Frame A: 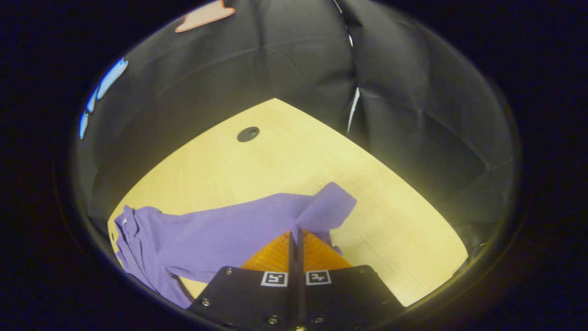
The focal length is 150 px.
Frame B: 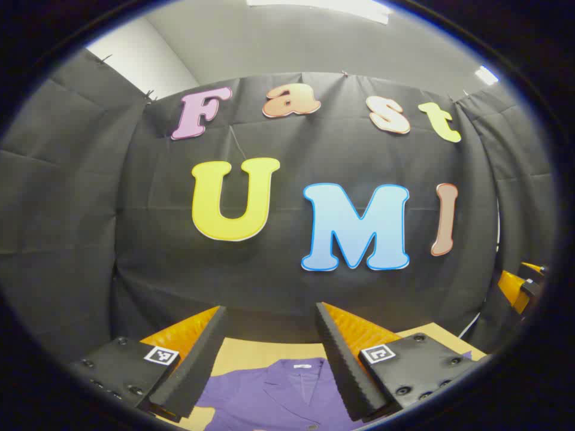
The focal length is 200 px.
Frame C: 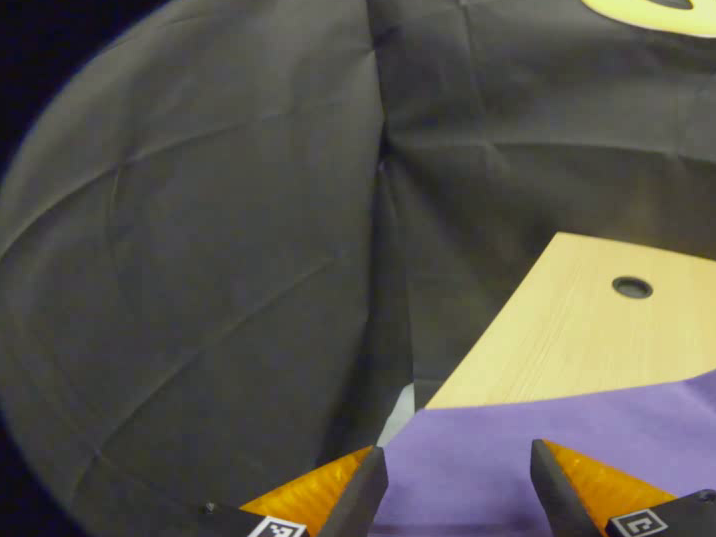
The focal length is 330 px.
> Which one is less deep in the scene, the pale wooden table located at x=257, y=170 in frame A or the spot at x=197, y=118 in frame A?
It looks like the pale wooden table located at x=257, y=170 in frame A is nearer.
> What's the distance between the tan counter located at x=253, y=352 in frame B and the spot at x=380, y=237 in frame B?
Approximately 63.9 centimeters.
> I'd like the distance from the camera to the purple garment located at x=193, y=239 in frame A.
Roughly 16.4 centimeters.
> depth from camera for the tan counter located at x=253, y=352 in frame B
It's 52.3 centimeters away.
